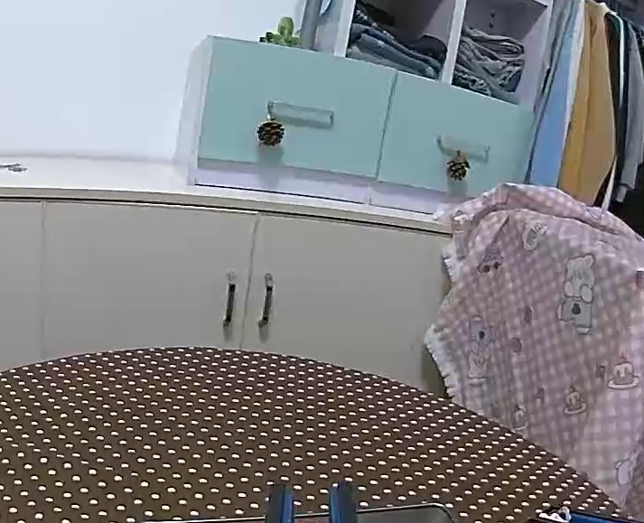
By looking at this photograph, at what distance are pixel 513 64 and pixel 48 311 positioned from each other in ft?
3.759

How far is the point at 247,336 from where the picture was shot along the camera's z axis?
104.7 centimetres

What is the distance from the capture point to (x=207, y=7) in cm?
126.0

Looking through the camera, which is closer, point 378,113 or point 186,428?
point 186,428

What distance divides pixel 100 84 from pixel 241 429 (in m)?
1.115

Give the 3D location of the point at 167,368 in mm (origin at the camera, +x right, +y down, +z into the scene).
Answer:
(-132, 89, 458)

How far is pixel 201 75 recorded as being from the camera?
1.038 m

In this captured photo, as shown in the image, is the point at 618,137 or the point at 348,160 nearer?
the point at 348,160

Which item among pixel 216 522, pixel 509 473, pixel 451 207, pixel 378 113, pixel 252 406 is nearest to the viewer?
pixel 216 522

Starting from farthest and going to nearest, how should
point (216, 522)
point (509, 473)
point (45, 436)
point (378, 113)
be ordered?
point (378, 113)
point (509, 473)
point (45, 436)
point (216, 522)

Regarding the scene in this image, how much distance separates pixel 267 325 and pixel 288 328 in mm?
42

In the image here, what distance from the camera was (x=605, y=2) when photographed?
1398mm

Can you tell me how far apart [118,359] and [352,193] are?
2.510ft

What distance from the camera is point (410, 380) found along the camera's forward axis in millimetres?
1198

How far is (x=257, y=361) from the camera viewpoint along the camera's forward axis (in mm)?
501

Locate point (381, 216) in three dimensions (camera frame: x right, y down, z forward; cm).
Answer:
(11.4, -8.9, 107.4)

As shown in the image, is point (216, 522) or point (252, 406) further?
point (252, 406)

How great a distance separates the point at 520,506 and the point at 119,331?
0.799 meters

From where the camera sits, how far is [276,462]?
358 millimetres

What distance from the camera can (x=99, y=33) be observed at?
47.10 inches

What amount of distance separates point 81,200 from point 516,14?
1096mm

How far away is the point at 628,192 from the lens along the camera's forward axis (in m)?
1.264

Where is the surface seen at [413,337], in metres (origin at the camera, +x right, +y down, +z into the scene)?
(0.194, 0.158, 1.169)
